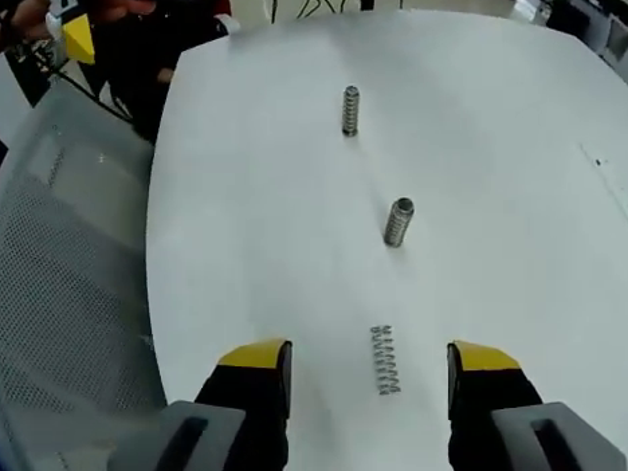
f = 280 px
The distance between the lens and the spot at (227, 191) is 271 millimetres.
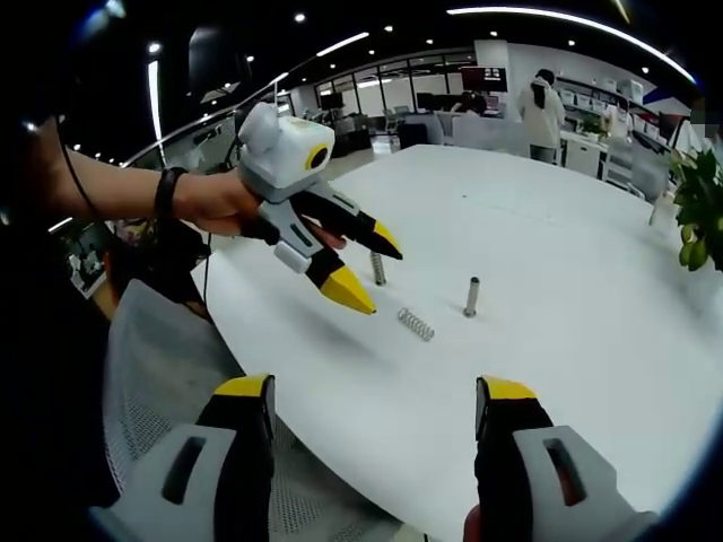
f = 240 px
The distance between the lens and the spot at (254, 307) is 365 millimetres.
